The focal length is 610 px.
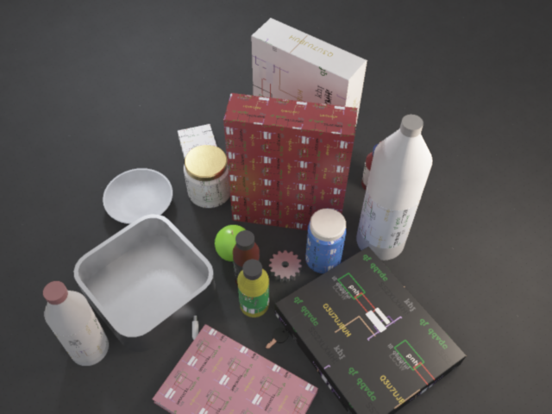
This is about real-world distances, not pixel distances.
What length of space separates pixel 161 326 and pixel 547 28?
1.156 m

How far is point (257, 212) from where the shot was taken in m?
1.109

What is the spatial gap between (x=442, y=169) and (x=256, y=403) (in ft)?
1.950

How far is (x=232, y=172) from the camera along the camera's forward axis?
1.025 meters

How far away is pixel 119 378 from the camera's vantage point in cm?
96.8

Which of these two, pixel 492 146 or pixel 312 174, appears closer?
pixel 312 174

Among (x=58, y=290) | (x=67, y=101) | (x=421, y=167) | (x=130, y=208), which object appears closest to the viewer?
(x=58, y=290)

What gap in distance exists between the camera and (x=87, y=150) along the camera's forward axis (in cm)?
124.0

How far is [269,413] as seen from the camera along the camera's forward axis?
36.23 inches

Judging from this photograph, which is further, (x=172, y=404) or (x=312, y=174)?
(x=312, y=174)

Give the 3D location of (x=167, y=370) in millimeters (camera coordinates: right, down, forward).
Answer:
(-173, 261, 976)

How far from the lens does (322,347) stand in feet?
3.145

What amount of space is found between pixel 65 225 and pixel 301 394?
0.535 meters

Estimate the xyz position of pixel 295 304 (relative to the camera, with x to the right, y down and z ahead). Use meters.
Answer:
(0.032, 0.160, 1.000)

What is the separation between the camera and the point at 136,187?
1.181 meters

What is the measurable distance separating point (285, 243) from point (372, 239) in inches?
6.30

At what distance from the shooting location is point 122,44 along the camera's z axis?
1.429 metres
